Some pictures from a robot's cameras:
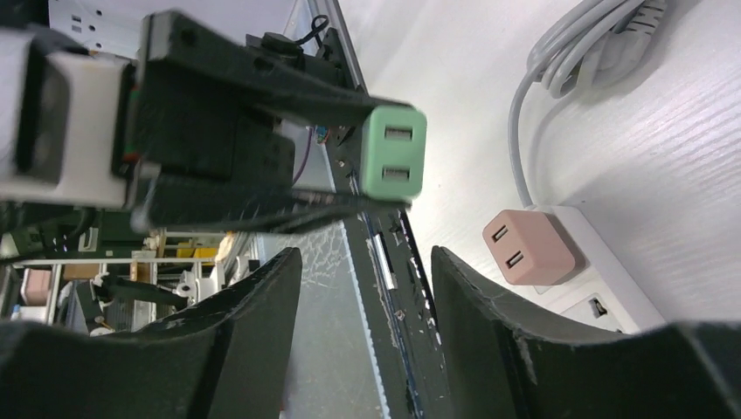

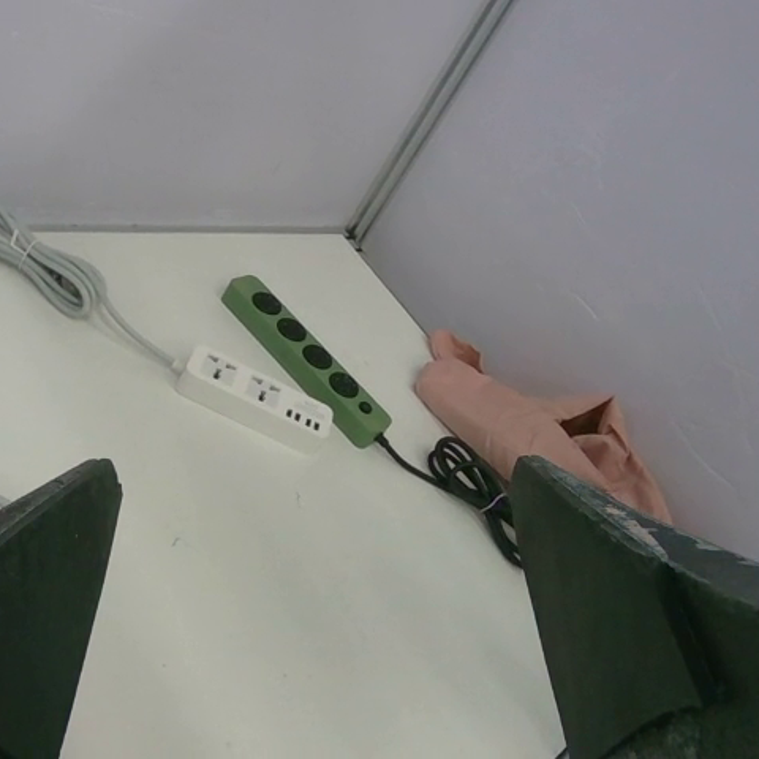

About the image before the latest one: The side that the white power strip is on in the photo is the right.
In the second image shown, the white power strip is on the left.
